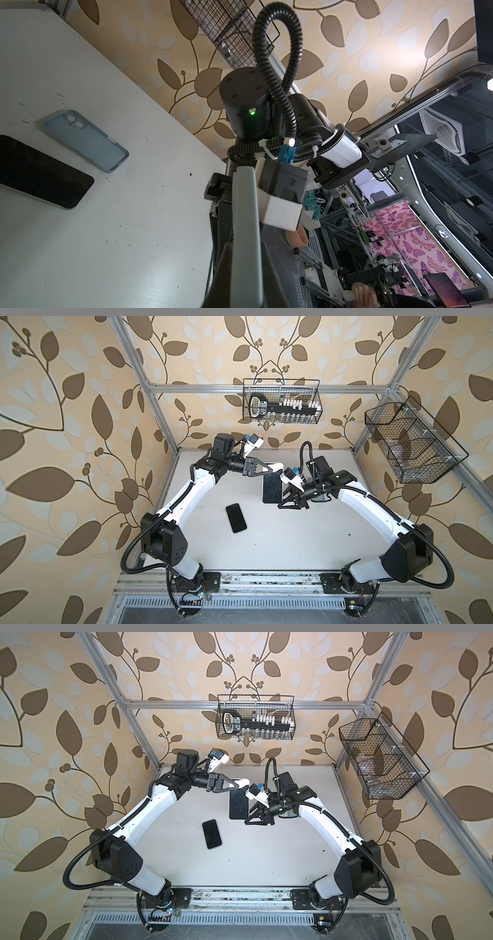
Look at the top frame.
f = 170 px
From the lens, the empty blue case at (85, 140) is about 38.3 cm away.
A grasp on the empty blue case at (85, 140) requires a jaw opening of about 7.9 cm.
